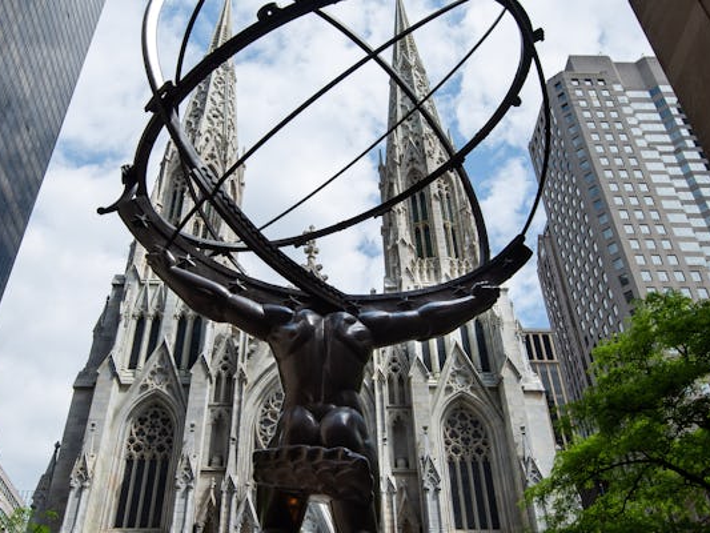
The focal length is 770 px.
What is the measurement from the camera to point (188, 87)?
30.0ft

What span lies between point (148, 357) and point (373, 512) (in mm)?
31941

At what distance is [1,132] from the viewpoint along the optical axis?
41.6 metres

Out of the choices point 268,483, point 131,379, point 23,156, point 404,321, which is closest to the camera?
point 268,483

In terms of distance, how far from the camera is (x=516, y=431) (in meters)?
34.4

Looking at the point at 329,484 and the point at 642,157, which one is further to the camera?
the point at 642,157

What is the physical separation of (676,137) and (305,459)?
79.8 m

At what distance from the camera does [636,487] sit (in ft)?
48.4

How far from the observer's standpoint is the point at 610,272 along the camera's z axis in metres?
68.2

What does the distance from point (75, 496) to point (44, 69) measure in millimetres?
27717

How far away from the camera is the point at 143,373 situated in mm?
36436

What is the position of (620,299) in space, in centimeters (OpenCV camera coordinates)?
(2244, 278, 6622)

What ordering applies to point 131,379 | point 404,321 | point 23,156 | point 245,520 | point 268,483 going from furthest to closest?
point 23,156, point 131,379, point 245,520, point 404,321, point 268,483

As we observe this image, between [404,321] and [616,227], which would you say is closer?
[404,321]

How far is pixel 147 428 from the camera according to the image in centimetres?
3558

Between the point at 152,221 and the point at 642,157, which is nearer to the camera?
the point at 152,221

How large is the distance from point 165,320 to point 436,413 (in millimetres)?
14382

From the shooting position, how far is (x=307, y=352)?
8.58 m

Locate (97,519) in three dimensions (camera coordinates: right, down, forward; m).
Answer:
(-10.89, 10.68, 32.03)

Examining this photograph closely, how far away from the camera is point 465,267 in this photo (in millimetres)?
43181

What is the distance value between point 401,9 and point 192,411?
4198 centimetres

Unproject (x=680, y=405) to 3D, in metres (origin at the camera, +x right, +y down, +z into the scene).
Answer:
(6.04, 2.60, 14.59)

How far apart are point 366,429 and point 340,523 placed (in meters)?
1.09
